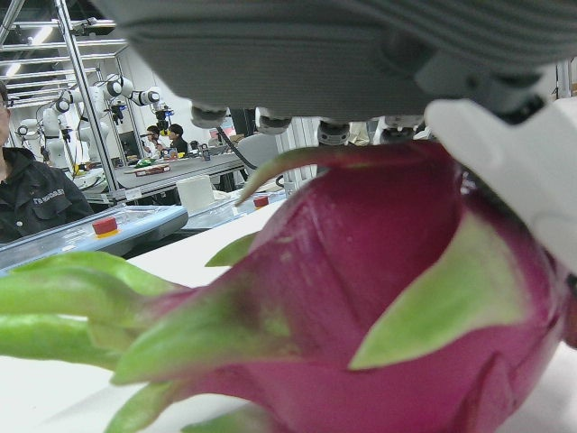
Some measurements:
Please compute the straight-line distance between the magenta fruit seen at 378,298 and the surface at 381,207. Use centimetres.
approx 2.1 cm

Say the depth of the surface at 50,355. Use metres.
It's roughly 0.114 m from the lens.

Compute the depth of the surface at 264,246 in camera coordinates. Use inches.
I'd say 4.1 in.

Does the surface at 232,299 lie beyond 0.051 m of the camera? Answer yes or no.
Yes.

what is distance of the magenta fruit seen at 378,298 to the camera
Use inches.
3.6 in.

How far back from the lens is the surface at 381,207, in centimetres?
Depth: 9.8 cm.

